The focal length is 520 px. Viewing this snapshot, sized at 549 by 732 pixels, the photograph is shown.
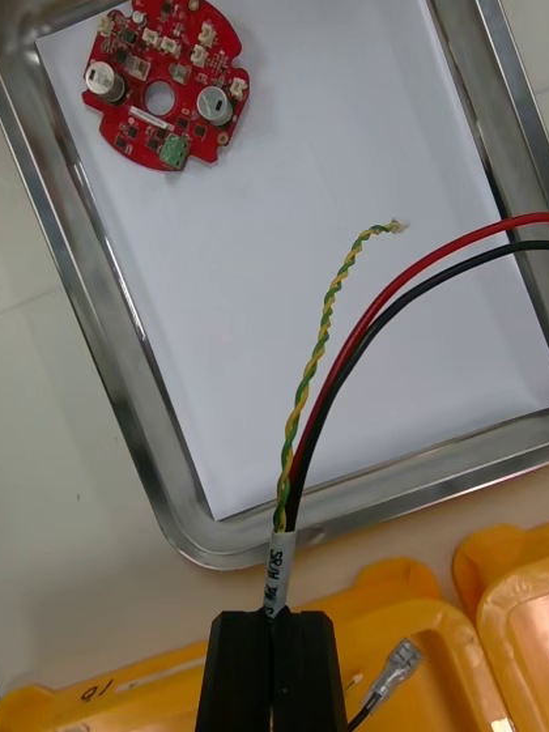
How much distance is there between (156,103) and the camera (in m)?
0.292

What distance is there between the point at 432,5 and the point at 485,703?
1.158 feet

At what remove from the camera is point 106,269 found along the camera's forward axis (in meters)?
0.296

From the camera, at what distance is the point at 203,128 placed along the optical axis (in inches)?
11.28

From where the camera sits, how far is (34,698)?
312 millimetres

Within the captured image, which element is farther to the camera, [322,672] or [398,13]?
[398,13]

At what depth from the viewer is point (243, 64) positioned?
0.953 feet

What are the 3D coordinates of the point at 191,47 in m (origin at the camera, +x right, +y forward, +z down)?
(-0.045, 0.280, -0.172)

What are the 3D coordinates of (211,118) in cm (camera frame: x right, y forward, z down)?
(-3.3, 27.4, -13.1)

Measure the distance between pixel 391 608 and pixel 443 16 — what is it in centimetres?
30.2

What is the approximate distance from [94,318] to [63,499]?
121 mm

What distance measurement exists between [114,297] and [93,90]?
4.33 inches

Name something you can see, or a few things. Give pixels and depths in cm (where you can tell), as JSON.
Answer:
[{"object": "metal tray", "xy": [140, 455], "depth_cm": 27.9}, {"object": "white sleeve", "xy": [276, 569]}, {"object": "cable", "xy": [369, 315]}]

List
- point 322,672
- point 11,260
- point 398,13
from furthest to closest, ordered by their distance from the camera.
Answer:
point 11,260, point 398,13, point 322,672

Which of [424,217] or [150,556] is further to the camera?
[150,556]

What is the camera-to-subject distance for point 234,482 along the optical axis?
0.997 feet

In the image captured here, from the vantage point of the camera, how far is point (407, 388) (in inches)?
11.57

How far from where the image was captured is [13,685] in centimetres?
32.6
